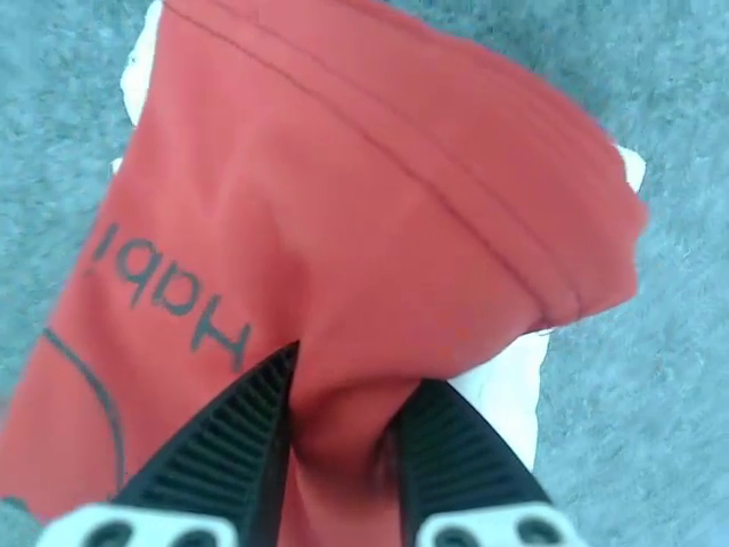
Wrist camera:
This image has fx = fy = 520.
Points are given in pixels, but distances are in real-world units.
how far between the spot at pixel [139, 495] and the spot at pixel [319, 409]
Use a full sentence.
The real-world distance between the spot at pixel [139, 495] and the spot at pixel [319, 409] is approximately 1.8 inches.
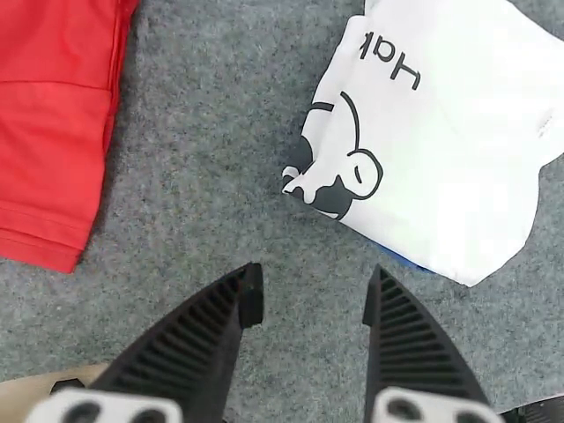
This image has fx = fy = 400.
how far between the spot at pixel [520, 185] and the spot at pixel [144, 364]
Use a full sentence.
The real-world distance between the spot at pixel [520, 185] and the spot at pixel [144, 364] is approximately 9.0 inches.
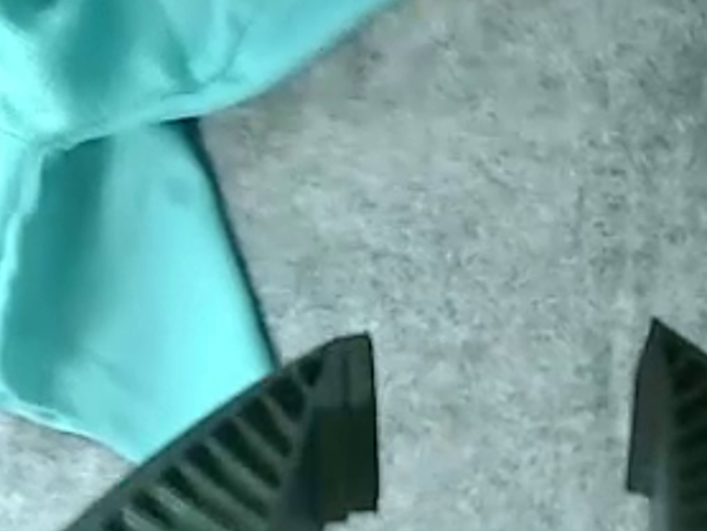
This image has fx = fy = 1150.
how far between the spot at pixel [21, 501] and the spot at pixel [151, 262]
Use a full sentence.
The real-world distance between the spot at pixel [21, 501] and the spot at pixel [151, 262] is approximately 3.1 inches.
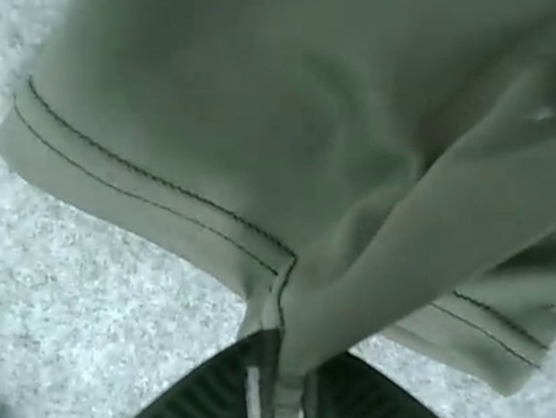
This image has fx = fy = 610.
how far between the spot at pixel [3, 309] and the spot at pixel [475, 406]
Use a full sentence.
The real-world distance between the spot at pixel [3, 309] and the spot at pixel [475, 406] is approximately 5.3 inches.
